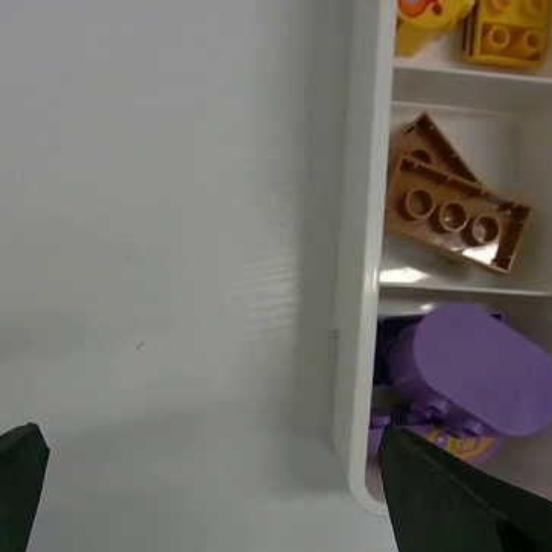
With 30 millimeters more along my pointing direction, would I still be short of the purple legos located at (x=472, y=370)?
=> yes
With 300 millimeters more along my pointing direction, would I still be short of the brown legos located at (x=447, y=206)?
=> no
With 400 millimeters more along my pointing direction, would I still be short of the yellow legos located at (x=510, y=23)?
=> no
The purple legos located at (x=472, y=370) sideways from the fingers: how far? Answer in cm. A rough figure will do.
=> 10 right
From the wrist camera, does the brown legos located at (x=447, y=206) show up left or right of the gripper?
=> right
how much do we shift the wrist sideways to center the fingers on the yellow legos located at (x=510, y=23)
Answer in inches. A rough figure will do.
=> 5 right
